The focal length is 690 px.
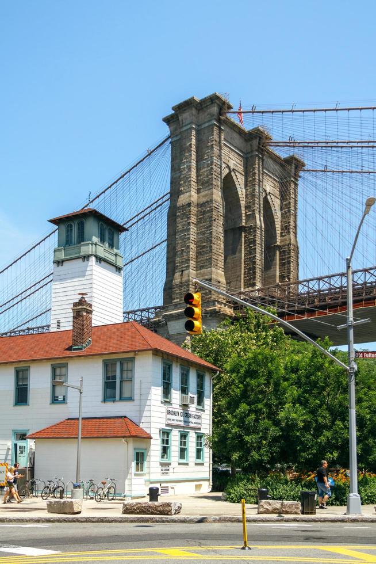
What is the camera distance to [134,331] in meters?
32.7

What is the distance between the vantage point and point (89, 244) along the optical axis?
153 ft

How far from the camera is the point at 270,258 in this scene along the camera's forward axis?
6675 centimetres

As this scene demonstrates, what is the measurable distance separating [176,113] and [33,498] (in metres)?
39.5

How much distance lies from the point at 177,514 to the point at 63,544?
23.7ft

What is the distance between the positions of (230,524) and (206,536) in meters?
3.52

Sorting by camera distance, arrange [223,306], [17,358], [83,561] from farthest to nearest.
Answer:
1. [223,306]
2. [17,358]
3. [83,561]

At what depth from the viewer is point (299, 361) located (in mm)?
29547

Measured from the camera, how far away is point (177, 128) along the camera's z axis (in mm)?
60375

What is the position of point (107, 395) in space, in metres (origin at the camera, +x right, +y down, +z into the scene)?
(-3.64, 5.09, 31.00)

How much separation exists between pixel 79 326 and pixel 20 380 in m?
4.10

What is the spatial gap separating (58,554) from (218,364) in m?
28.2

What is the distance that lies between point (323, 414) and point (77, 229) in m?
26.4

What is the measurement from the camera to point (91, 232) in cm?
4744

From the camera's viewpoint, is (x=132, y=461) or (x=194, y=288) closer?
(x=132, y=461)

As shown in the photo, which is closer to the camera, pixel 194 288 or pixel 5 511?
pixel 5 511

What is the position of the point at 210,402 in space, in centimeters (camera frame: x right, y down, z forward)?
(116, 631, 3609)

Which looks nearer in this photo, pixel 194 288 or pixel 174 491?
pixel 174 491

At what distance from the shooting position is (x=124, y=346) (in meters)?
31.0

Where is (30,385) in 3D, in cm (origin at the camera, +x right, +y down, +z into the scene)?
(-760, 500, 3316)

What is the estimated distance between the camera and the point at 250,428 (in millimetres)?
27391

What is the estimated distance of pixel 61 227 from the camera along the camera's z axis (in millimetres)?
49125

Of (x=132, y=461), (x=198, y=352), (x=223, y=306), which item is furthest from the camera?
(x=223, y=306)
